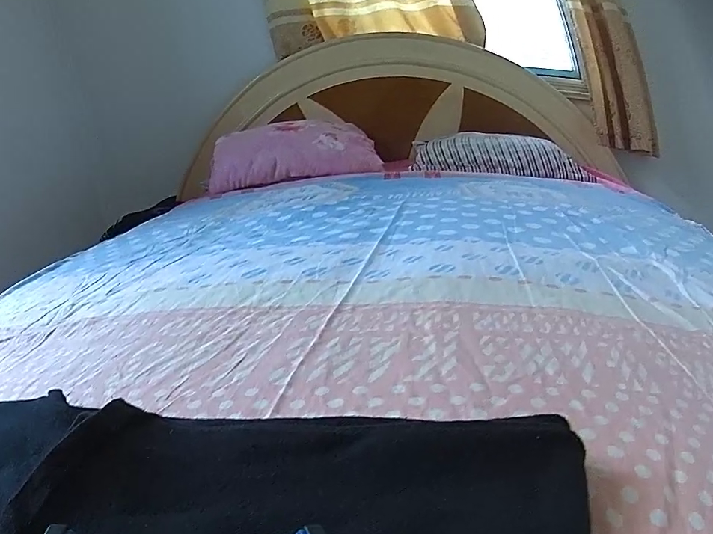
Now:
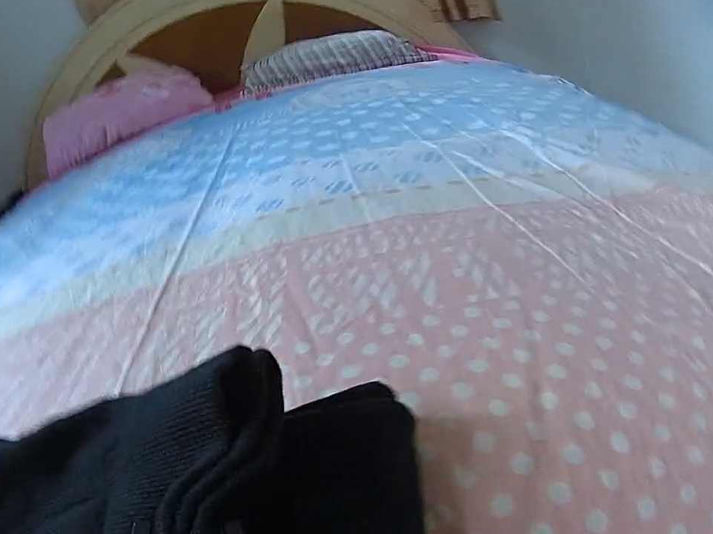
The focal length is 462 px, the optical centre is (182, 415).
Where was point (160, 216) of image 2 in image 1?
[331, 251]
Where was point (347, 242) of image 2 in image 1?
[514, 316]
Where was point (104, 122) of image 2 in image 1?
[276, 155]
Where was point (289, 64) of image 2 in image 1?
[460, 151]
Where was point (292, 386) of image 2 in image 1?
[468, 414]
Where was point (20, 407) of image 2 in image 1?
[172, 372]
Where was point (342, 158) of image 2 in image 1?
[509, 247]
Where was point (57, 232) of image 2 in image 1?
[218, 240]
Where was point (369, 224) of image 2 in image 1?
[533, 307]
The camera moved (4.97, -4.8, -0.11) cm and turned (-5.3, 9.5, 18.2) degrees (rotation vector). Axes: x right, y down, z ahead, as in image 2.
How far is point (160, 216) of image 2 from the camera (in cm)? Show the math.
Match in image 1: (331, 251)
Lens distortion: too large to triangulate
Depth ~ 55.7 cm
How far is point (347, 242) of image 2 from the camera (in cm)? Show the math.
Match in image 1: (514, 316)
Lens distortion: too large to triangulate
Depth ~ 33.1 cm
